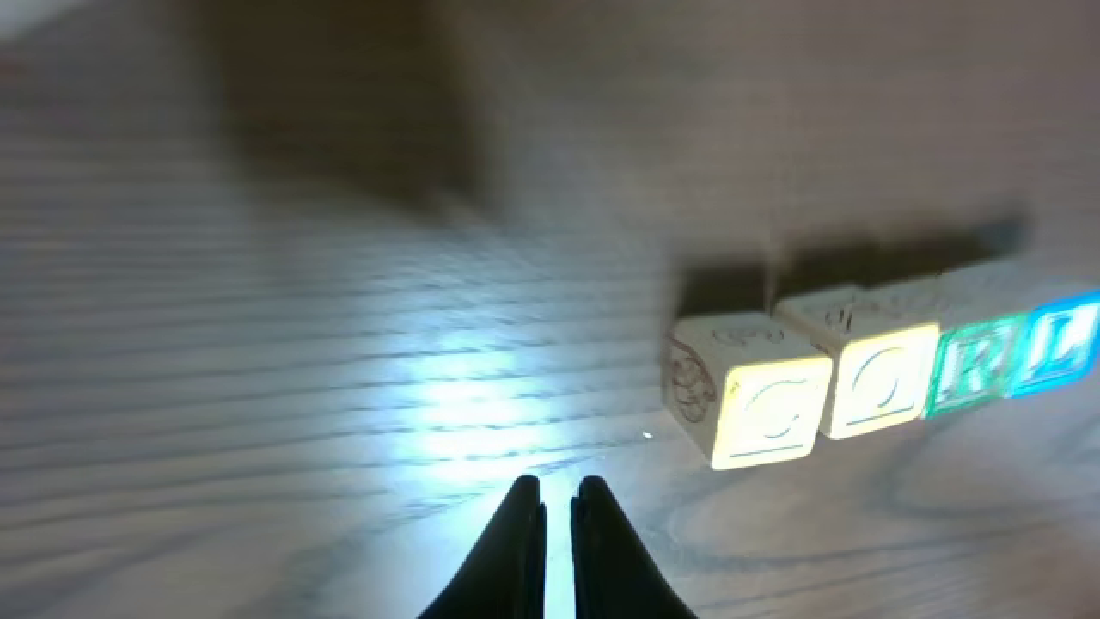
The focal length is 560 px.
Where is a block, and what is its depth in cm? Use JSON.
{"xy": [746, 370], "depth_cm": 13.6}
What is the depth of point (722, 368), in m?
0.137
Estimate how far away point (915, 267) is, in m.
0.175
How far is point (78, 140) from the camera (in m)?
0.108
